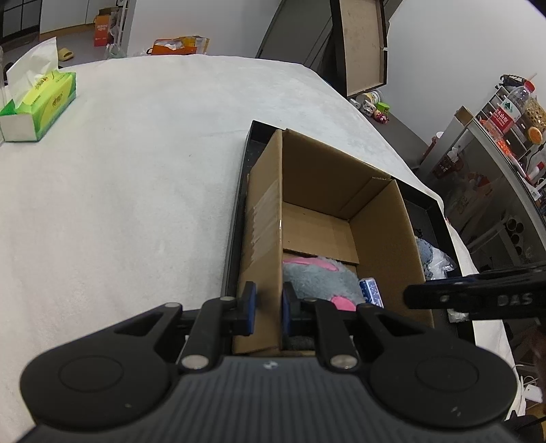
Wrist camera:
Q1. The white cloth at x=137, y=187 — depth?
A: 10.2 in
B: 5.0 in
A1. A

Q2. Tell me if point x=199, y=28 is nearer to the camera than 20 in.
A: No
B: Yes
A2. A

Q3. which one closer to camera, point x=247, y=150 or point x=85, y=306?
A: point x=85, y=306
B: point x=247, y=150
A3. A

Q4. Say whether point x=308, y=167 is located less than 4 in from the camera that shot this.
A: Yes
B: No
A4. B

